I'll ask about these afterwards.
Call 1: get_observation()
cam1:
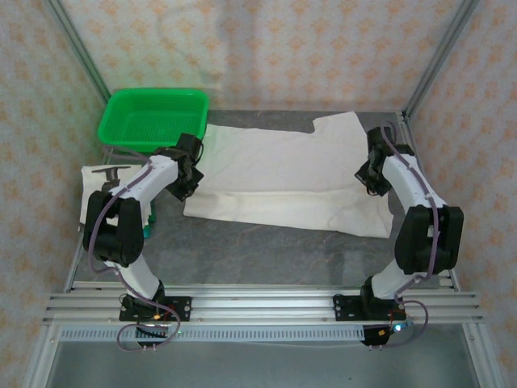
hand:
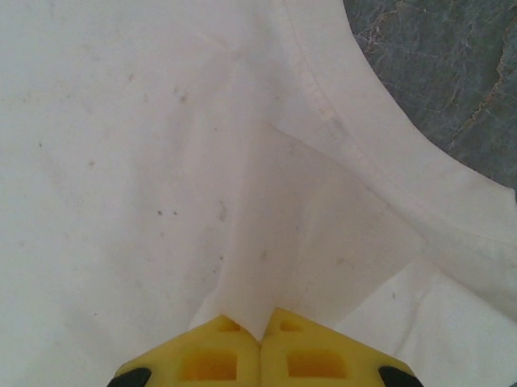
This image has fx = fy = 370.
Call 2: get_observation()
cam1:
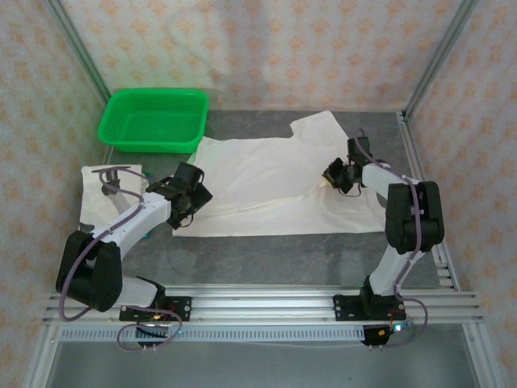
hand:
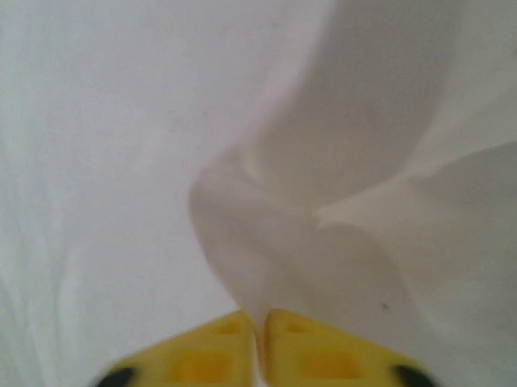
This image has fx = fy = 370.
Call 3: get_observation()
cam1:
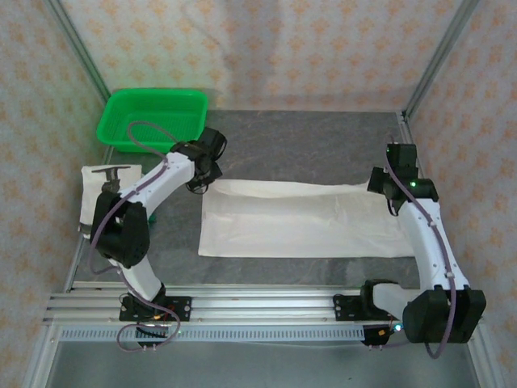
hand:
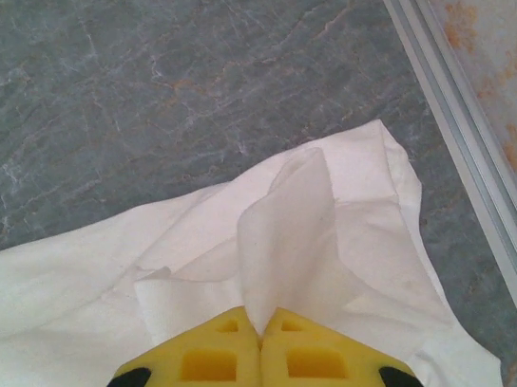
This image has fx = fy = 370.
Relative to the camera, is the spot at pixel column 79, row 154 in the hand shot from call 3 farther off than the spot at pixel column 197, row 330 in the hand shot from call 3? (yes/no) Yes.
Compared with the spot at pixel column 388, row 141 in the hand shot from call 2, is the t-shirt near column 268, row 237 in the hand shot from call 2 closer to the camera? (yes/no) No.
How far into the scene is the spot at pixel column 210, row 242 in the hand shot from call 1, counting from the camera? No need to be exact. It's 196 millimetres away.
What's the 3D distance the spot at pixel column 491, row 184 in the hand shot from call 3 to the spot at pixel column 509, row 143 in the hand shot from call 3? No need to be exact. About 65 millimetres.
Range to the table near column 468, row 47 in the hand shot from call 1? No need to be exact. About 172 millimetres from the camera.
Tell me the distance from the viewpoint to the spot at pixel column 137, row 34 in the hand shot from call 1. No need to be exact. About 182 millimetres from the camera.
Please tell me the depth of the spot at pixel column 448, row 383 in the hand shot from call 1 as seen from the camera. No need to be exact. The depth is 184 millimetres.
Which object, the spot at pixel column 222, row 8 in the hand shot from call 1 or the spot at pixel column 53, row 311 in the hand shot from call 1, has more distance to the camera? It's the spot at pixel column 53, row 311 in the hand shot from call 1.
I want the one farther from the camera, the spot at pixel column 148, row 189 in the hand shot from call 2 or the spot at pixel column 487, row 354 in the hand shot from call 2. The spot at pixel column 148, row 189 in the hand shot from call 2 lies farther out.
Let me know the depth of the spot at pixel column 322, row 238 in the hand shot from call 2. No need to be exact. The depth is 120 millimetres.
